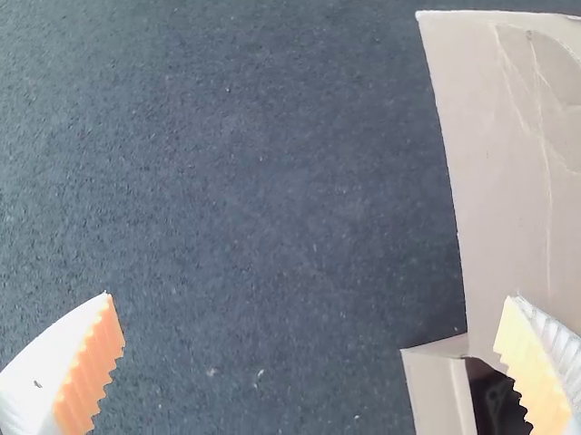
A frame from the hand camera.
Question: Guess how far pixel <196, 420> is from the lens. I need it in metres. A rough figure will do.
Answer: 0.24 metres.

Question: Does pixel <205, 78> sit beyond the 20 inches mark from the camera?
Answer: No.

